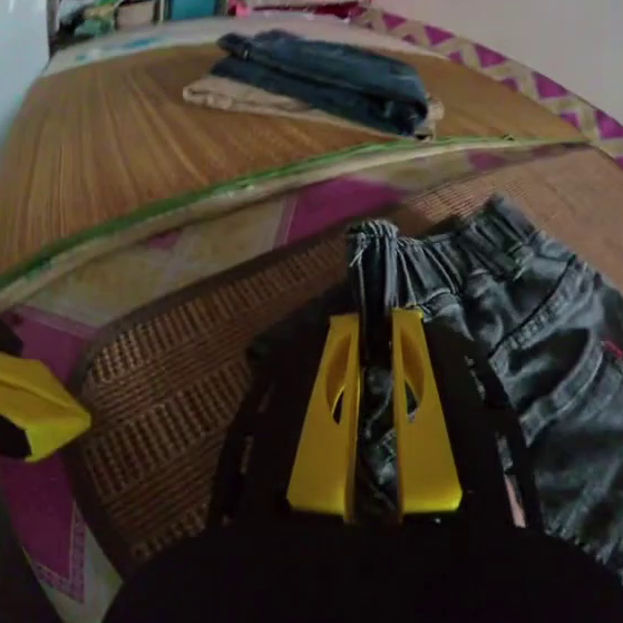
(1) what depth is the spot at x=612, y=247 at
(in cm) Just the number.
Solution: 43
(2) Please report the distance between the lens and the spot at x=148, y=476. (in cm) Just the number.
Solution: 17
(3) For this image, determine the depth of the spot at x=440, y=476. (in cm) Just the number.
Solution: 6
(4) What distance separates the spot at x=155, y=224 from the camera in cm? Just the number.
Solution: 30
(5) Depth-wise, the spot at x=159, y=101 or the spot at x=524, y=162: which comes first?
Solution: spot at x=159, y=101
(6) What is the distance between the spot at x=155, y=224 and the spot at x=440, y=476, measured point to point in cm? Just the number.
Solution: 33
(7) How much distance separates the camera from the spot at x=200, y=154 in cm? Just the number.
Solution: 38
